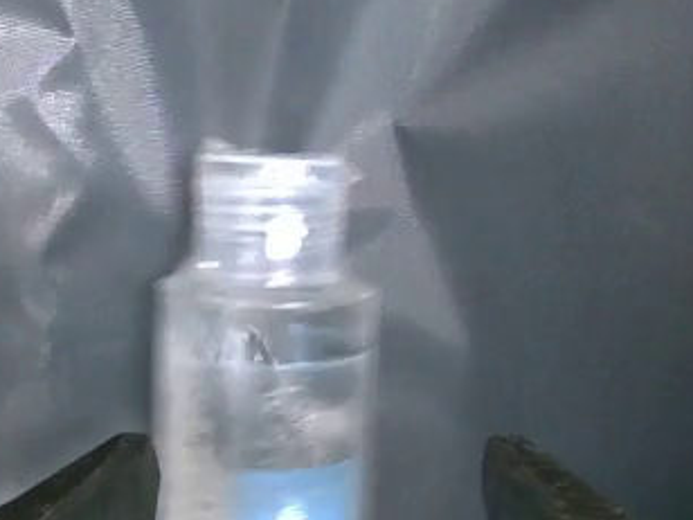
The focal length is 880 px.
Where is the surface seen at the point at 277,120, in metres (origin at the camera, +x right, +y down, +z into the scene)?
(-0.013, -0.026, 0.170)

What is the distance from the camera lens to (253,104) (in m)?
0.17

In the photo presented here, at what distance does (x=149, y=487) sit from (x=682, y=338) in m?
0.12

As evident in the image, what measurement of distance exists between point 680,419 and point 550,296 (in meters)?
0.04

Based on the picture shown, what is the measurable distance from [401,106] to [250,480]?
7.9 cm

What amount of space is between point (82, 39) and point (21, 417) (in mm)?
68

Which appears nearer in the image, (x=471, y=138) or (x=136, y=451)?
(x=136, y=451)

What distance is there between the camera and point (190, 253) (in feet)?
0.55

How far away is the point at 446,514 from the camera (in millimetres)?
198

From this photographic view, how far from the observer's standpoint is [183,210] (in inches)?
6.59

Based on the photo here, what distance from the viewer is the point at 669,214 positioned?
196 mm

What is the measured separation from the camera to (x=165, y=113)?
163 mm

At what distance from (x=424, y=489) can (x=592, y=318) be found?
54 mm

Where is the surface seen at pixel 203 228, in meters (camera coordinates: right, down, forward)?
(-0.026, -0.005, 0.165)

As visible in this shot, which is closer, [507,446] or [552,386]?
[507,446]

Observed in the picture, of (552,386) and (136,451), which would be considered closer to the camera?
(136,451)

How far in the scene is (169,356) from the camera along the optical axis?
0.16 metres

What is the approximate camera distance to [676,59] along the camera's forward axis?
19.3 cm

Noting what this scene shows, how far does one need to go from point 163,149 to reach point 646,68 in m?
0.10

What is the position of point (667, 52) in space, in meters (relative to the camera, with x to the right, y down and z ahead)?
(0.068, -0.044, 0.192)

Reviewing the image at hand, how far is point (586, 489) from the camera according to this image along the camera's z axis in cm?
11.1
